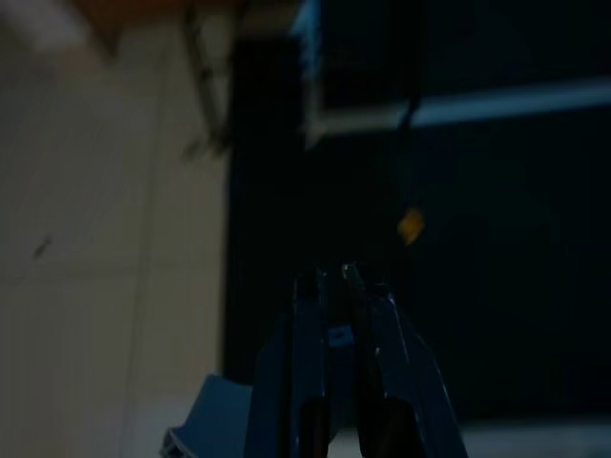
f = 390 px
- Can you tell how far the scrap located at (x=410, y=224) is from the camera, in millimetres? Format: JSON
- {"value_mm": 751}
- How far should the jaws open to grab the scrap located at (x=410, y=224), in millimetres? Format: JSON
- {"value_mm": 45}
